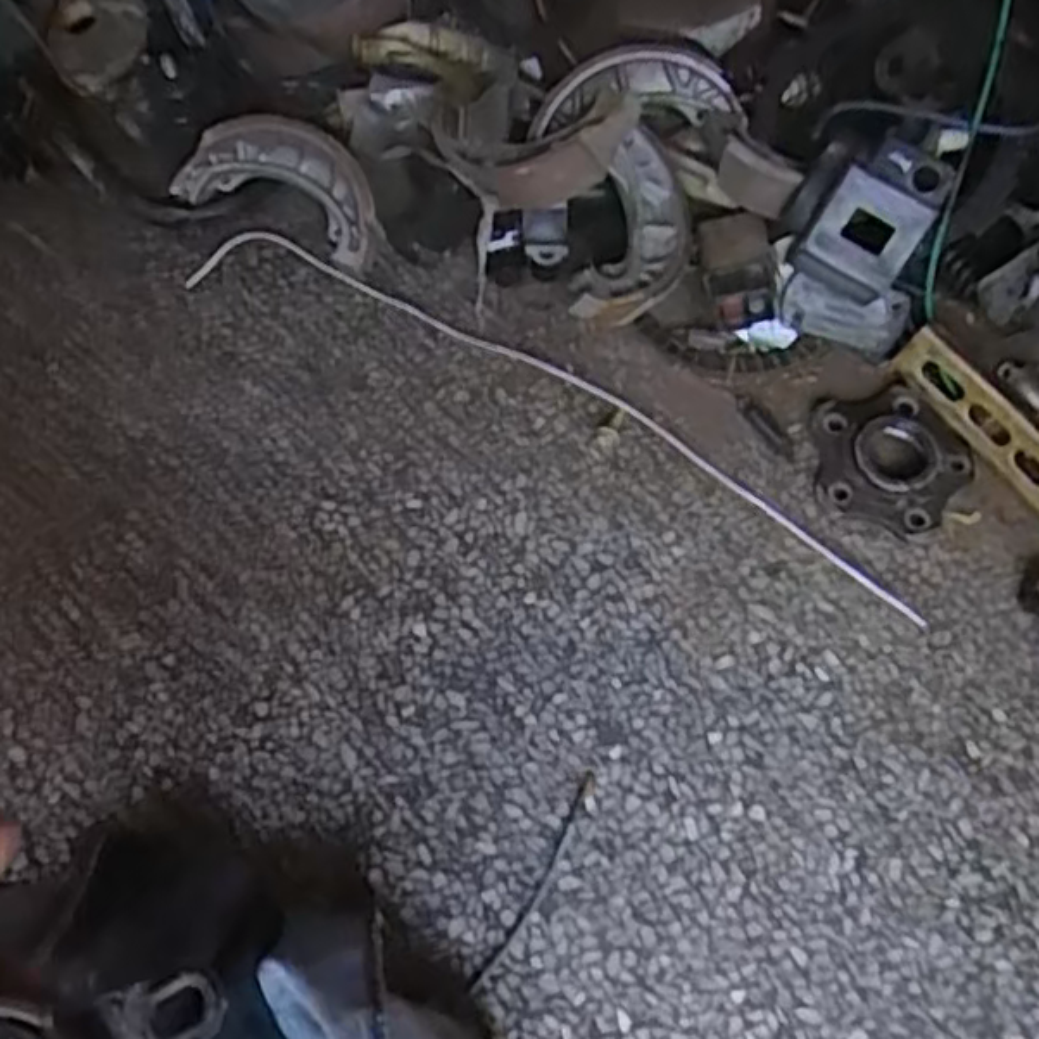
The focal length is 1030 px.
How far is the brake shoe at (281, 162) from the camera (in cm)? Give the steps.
Opposite edges: (183, 164), (375, 242)
Actual span parallel to the image plane ≈ 9.5 cm
Span in the image = √((375 − 183)² + (242 − 164)²) = 207 px
Distance = focal length × actual span ÷ span in the image = 1030 × 9.5 ÷ 207 = 47.3 cm
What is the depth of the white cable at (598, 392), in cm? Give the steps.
Opposite edges: (186, 275), (920, 616)
Actual span parallel to the image plane ≈ 34.6 cm
Span in the image = √((920 − 186)² + (616 − 275)²) = 809 px
Distance = focal length × actual span ÷ span in the image = 1030 × 34.6 ÷ 809 = 44.1 cm
